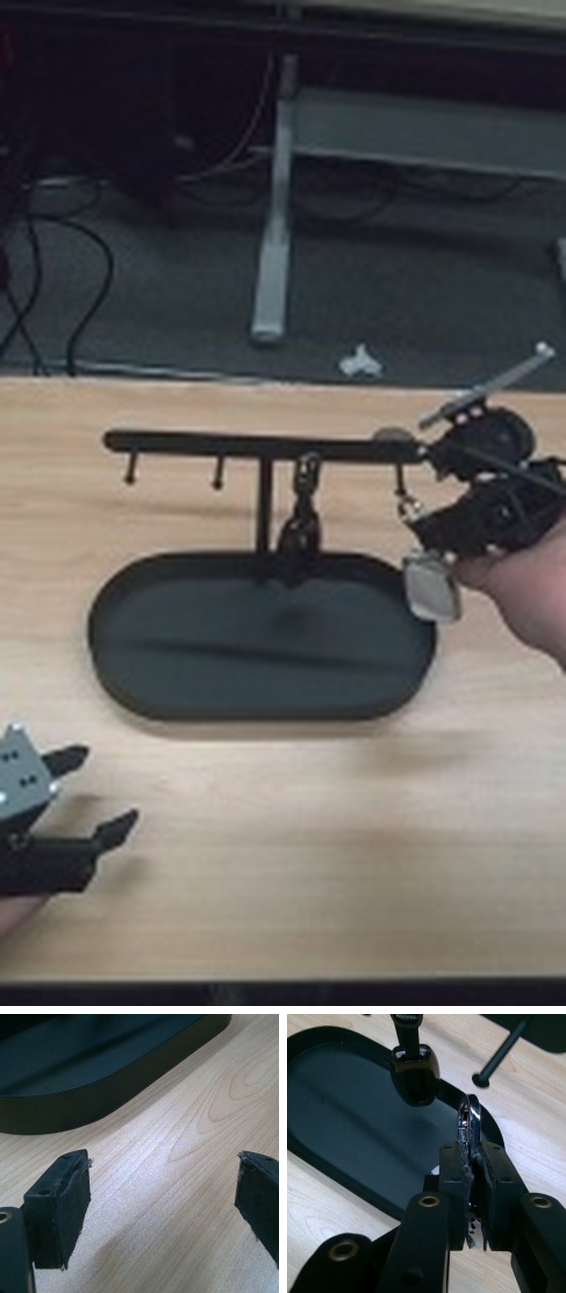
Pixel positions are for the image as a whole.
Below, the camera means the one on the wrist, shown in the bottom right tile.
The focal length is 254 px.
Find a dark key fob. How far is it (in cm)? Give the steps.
Location: (415, 1071)
Endpoints: (391, 1060), (437, 1060)
Apparent size = 437 - 391 = 46 px
True size: about 3.8 cm
Distance from the camera = focal length * true size / apparent size = 254 * 3.8 / 46 = 21.0 cm
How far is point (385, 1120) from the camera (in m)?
0.302
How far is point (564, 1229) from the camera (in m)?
0.062
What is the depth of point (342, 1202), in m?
0.283
